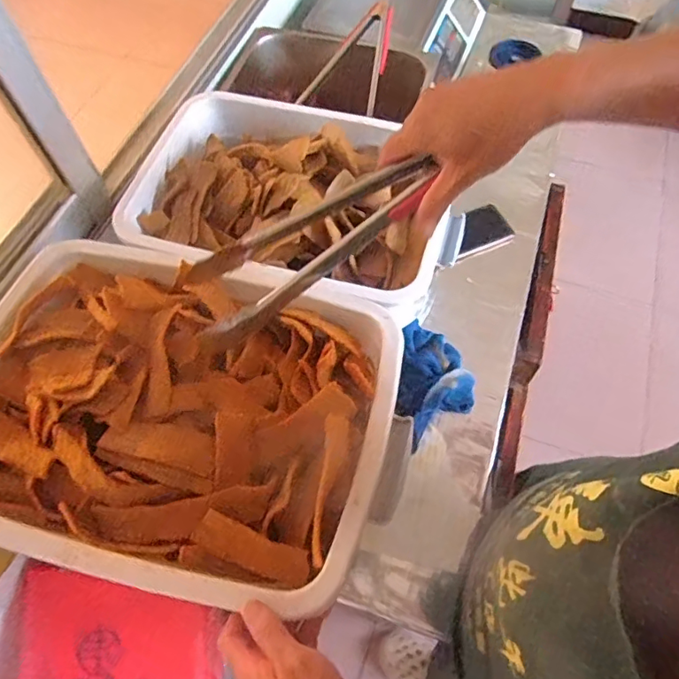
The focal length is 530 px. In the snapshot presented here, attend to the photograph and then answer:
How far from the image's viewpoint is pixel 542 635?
0.34m

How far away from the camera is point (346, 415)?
0.47 m

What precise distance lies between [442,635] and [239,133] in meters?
0.70

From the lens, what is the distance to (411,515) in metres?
0.67

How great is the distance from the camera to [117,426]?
1.611 ft

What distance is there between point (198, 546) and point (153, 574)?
0.04 m

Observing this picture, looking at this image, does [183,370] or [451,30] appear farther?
[451,30]

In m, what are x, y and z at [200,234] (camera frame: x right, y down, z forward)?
(-0.172, -0.131, 0.660)

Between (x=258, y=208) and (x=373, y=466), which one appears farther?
(x=258, y=208)

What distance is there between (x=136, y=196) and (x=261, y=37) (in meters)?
0.41

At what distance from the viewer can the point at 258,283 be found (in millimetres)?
575

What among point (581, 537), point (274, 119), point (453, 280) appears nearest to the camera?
point (581, 537)

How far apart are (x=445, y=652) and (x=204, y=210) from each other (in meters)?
0.60

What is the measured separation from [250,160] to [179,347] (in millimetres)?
292

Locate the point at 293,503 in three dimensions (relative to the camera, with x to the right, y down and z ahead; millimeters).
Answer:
(-41, 145, 471)

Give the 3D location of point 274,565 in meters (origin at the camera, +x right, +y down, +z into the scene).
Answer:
(-0.056, 0.196, 0.462)

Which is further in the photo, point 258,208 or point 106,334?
point 258,208

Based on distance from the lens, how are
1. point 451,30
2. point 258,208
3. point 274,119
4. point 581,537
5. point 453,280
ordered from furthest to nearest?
point 451,30
point 453,280
point 274,119
point 258,208
point 581,537

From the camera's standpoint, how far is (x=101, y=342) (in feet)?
1.71

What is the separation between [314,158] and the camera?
665 mm

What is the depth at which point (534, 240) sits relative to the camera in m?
0.86

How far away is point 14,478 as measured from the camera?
0.52 metres

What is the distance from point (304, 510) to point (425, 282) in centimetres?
45.6
